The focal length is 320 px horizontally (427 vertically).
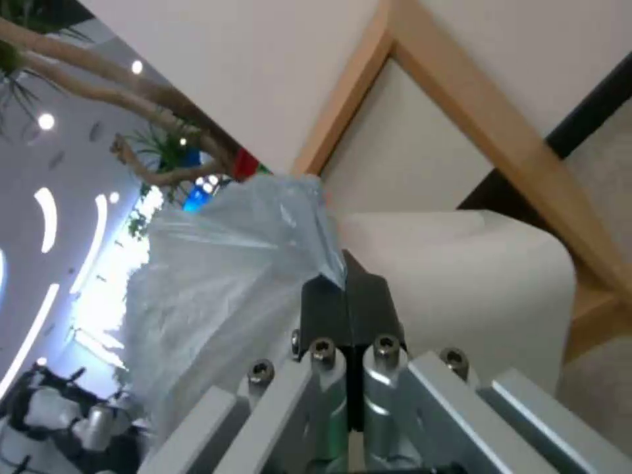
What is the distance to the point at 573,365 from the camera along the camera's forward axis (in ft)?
1.51

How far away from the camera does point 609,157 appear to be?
578 millimetres

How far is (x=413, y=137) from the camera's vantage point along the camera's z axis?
0.36 metres

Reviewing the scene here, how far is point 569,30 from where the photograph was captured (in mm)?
559

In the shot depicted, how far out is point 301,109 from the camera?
71.5 centimetres

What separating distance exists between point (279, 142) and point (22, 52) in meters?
1.05

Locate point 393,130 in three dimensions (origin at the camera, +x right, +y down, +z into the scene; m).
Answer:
(0.085, -0.091, 0.358)

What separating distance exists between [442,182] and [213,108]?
1.894 feet

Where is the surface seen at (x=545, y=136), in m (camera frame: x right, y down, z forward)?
(0.466, -0.158, 0.649)

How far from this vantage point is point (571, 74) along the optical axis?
0.59 meters

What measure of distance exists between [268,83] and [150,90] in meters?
0.56

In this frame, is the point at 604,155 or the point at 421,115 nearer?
the point at 421,115

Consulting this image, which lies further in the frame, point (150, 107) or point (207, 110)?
point (150, 107)

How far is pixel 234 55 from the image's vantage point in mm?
689

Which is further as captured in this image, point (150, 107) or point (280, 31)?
point (150, 107)

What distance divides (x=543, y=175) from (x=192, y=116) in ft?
3.37

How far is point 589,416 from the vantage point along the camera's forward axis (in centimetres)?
42.0
